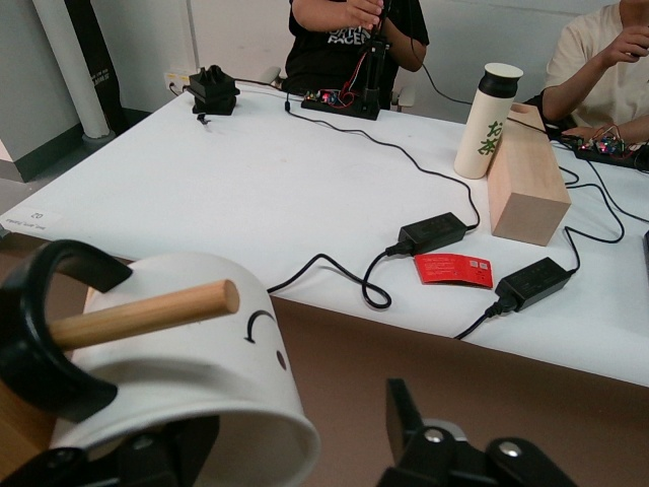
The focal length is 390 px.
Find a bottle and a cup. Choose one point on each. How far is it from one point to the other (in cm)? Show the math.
Bottle: at (491, 120), depth: about 73.4 cm
Cup: at (203, 355), depth: about 13.6 cm
Gap in the image plane: about 44.7 cm
Depth gap = 73.4 - 13.6 = 59.8 cm
Distance = sqrt(gap in the image plane^2 + depth gap^2) = sqrt(44.7^2 + 59.8^2) = 74.7 cm
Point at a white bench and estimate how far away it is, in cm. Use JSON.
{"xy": [254, 202], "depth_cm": 69.9}
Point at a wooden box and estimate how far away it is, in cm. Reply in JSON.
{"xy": [528, 177], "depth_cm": 65.9}
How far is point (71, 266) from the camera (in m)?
0.13
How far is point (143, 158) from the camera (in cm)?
77.9
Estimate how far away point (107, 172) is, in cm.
73.4
